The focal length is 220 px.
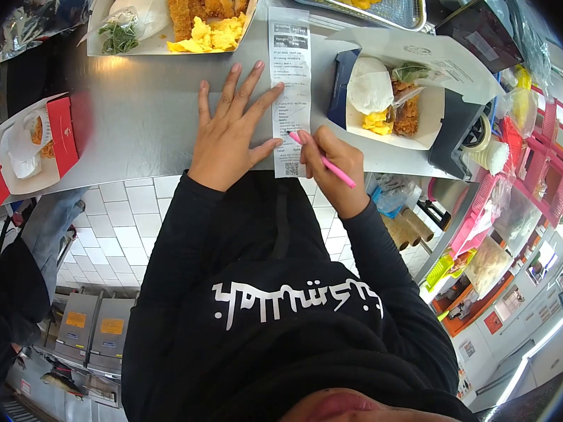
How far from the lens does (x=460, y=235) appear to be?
2.169 feet

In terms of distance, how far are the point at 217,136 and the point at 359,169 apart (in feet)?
0.58

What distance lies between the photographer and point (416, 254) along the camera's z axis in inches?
94.48

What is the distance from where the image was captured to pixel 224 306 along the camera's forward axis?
212 millimetres

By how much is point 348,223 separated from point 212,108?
0.819 ft

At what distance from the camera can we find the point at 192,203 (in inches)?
9.71

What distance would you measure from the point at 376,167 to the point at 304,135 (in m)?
0.20

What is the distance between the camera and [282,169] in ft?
1.09

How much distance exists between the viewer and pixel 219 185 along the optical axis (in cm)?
24.3

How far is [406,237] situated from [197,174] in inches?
56.23

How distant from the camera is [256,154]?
0.28 meters

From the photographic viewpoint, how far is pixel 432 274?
0.77 m

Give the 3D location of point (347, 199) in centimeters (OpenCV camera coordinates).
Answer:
(8.3, -1.5, 26.4)

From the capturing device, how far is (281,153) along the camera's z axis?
317 mm

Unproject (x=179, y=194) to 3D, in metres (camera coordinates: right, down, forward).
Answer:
(-0.126, -0.021, 0.249)

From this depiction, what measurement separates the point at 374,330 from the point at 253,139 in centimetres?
29.0

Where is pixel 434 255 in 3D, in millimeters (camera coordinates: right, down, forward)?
(705, 198, 801)
